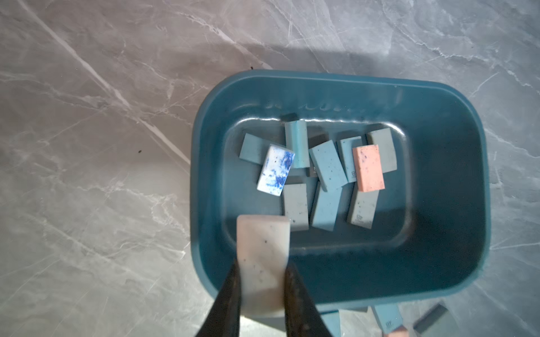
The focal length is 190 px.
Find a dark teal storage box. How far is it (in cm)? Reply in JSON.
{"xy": [420, 254], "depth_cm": 19.0}
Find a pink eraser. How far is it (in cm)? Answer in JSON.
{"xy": [366, 155], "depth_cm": 19.2}
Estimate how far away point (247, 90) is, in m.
0.150
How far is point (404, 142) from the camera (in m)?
0.218
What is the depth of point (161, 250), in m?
0.184
